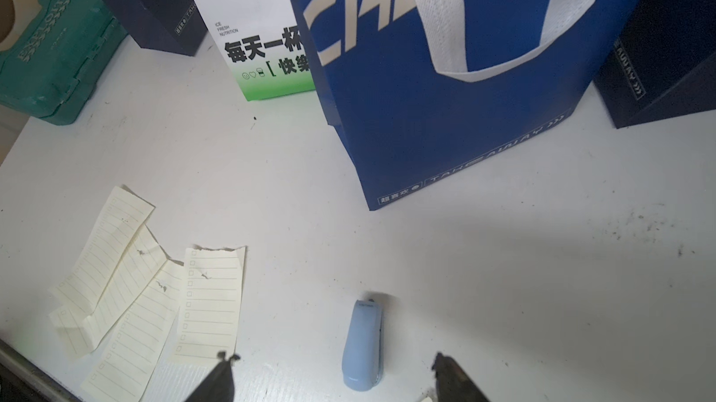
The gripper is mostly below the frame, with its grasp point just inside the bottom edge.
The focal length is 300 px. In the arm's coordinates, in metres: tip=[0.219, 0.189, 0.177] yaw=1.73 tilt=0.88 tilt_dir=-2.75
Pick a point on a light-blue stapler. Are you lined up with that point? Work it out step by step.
Light-blue stapler: pixel (362, 344)
Going straight down, the gripper lands at: (387, 353)
Offset right in the picture ≈ -0.015 m
Offset up in the picture ≈ 0.006 m
Picture right, in the arm's axes = (cos(yaw), sin(yaw)) = (cos(1.73), sin(1.73)) = (-0.159, 0.987)
Picture up, in the arm's axes = (-sin(yaw), cos(yaw)) = (-0.987, -0.159)
Move = offset right × picture right + offset up × picture up = -0.015 × (-0.159, 0.987) + 0.006 × (-0.987, -0.159) = (-0.004, -0.016) m
New position = tip + move = (0.219, 0.189) + (-0.004, -0.016) = (0.215, 0.173) m
Length of the move = √((-0.004)² + (-0.016)²) = 0.016 m
Lined up (within 0.02 m)? 0.016 < 0.02, so yes
